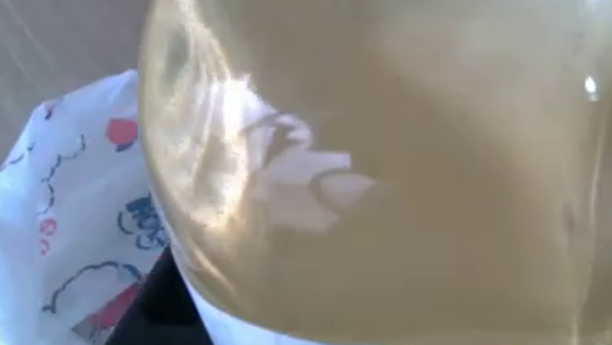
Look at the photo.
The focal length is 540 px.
What distance is the bag @ x=52, y=271 from the camera at, in centimeters?
Answer: approx. 31.1 centimetres
Which one's nearer, the spot at pixel x=25, y=38 or the spot at pixel x=121, y=276?
Answer: the spot at pixel x=121, y=276
Report the point-to-point distance between the spot at pixel x=145, y=231 and the bag @ x=52, y=271. Report lengths in centimeters.
Answer: approx. 7.1 centimetres
Compared with the spot at pixel x=12, y=266, is the spot at pixel x=118, y=194 farther from the camera? Answer yes or no.
Answer: yes
Range to the spot at pixel x=43, y=143, in centimeters?
Answer: approx. 31.7 centimetres
From this vantage point, how far off is the spot at pixel x=145, y=231, in centimeters?
Answer: approx. 37.1 centimetres
